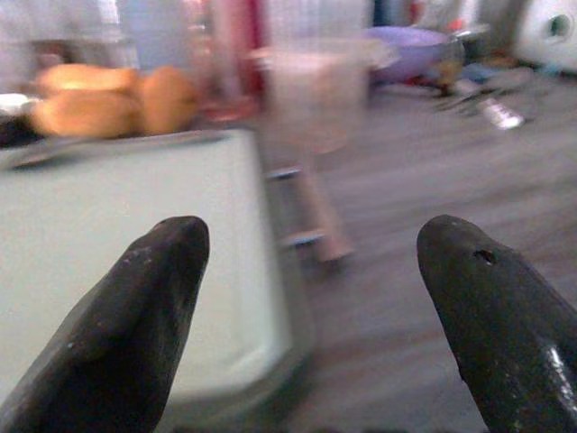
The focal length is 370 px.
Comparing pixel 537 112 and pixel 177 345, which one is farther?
pixel 537 112

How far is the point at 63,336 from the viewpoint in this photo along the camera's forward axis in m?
0.06

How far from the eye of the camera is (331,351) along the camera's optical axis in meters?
0.17

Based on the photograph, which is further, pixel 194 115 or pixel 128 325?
pixel 194 115

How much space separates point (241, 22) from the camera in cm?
37.4

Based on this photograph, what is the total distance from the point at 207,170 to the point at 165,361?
22.5 centimetres

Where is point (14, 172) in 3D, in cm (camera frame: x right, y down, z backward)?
(-21.3, -3.4, -28.0)

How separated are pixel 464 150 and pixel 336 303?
248 mm

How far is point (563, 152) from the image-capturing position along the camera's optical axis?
1.173 ft

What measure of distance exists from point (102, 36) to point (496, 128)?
18.57 inches

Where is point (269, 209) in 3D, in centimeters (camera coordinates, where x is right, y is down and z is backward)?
(-1.4, -0.5, -23.6)

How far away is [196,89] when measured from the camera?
1.314 ft

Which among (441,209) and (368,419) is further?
(441,209)

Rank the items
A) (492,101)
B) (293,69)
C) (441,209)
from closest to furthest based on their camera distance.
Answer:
(441,209), (293,69), (492,101)

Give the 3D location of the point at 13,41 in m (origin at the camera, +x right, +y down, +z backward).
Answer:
(-0.353, -0.223, -0.462)

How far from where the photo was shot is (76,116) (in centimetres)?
32.4

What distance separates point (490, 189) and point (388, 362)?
19.2cm

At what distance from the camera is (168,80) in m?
0.37

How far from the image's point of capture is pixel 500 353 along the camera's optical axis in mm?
65

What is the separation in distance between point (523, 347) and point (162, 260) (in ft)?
0.22

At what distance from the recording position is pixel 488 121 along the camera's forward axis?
0.42 meters

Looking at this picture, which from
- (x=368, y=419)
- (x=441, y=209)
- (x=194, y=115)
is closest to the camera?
(x=368, y=419)
